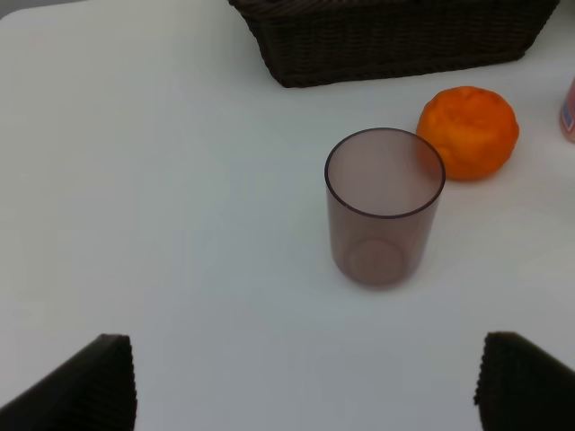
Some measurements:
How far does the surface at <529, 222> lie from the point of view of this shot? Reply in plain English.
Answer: 16.5 inches, roughly.
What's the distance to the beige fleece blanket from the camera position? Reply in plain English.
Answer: There isn't a beige fleece blanket in this view.
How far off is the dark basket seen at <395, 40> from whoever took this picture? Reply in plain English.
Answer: The camera is 18.8 inches from the dark basket seen at <395, 40>.
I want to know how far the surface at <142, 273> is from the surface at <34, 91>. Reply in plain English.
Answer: I'd say 9.7 inches.
